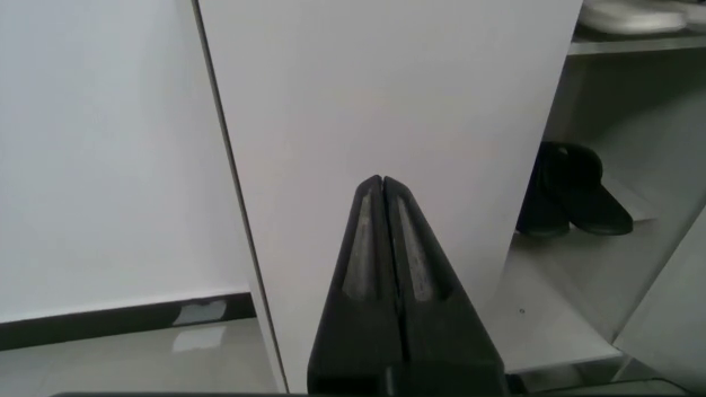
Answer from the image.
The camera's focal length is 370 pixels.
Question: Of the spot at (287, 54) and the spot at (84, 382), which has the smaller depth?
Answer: The spot at (287, 54)

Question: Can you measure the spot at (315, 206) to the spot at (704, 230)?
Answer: About 39.2cm

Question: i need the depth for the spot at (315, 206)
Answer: About 28.4cm

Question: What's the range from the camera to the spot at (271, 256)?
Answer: About 30.5cm

